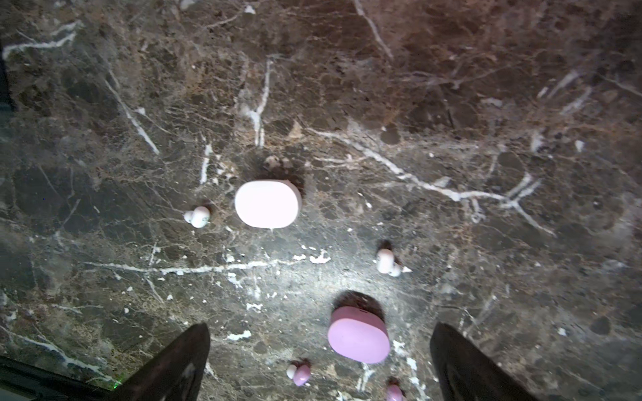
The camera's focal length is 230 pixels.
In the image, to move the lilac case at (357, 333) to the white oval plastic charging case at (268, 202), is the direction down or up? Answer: Up
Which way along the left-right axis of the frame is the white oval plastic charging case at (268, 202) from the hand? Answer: Left
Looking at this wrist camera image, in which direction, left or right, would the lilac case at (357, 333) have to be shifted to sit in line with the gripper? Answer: Left
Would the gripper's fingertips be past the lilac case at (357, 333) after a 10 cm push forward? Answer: Yes
